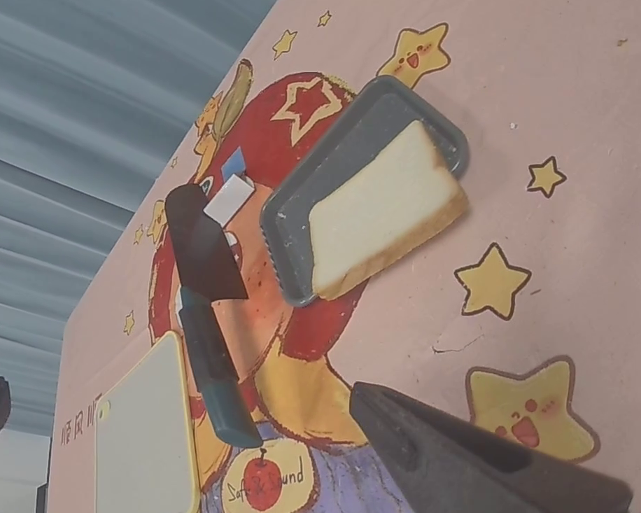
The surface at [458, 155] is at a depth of 20.3 centimetres.
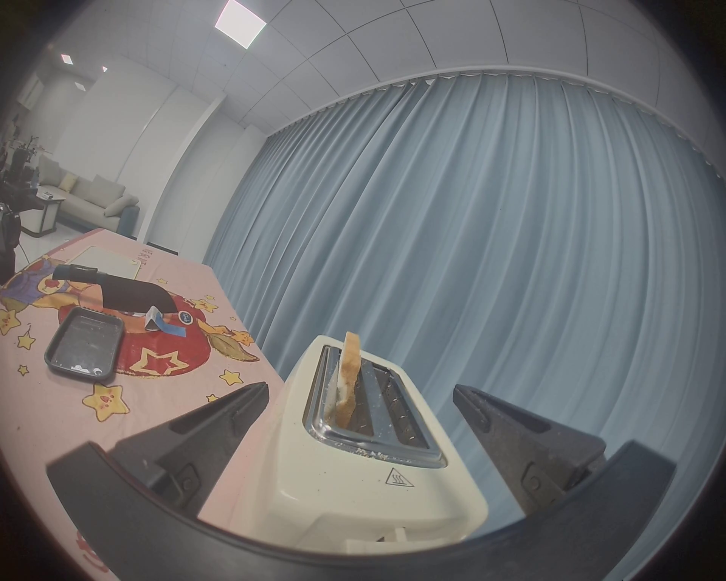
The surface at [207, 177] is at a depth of 263.3 centimetres.
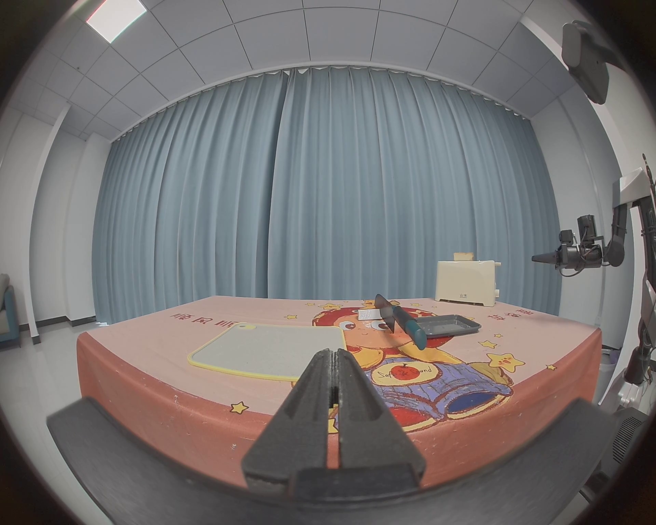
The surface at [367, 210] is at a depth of 118.6 centimetres.
